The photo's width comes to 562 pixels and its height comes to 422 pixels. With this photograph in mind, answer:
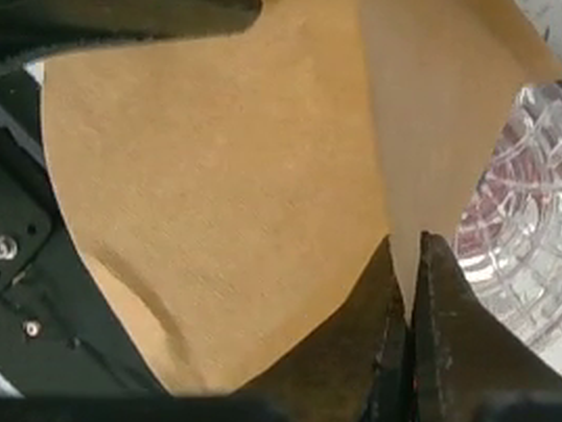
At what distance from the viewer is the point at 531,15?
0.413 meters

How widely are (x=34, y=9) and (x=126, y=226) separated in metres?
0.070

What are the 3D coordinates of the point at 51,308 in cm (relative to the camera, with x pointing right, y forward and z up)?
(-14.1, 54.8, -6.0)

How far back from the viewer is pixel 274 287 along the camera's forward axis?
164mm

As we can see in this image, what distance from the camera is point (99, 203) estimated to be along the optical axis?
172mm

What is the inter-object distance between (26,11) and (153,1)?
0.051 ft

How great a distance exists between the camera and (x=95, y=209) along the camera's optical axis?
17.3cm

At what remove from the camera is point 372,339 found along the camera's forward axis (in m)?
0.094

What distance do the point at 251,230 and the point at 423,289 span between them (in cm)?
5.7

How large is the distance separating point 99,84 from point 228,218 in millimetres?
35

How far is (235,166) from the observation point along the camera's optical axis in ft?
0.518

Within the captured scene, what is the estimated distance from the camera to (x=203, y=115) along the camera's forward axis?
0.156 metres

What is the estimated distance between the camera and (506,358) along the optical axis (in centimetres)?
8.6

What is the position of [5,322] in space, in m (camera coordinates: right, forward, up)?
(-0.172, 0.561, -0.070)

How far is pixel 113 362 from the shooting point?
0.541 meters

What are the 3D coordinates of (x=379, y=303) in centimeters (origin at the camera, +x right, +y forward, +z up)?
(1.3, 10.5, -1.2)
